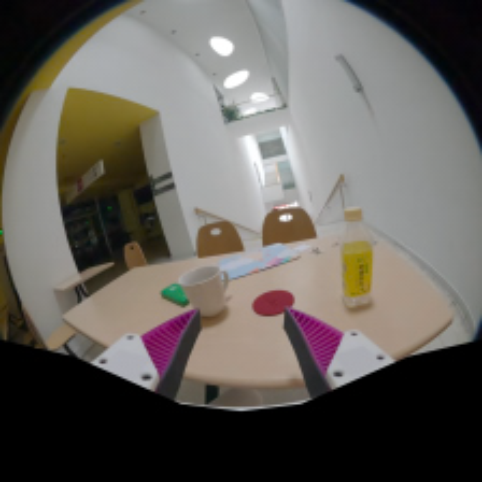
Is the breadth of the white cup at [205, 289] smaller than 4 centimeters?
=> No.
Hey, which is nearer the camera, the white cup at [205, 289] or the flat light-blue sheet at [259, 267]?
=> The white cup.
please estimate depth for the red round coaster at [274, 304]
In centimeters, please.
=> 37.1 centimeters.
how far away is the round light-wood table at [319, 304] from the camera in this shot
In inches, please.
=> 12.8 inches.
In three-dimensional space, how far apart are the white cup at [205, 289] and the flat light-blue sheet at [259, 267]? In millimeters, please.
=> 256 millimeters.
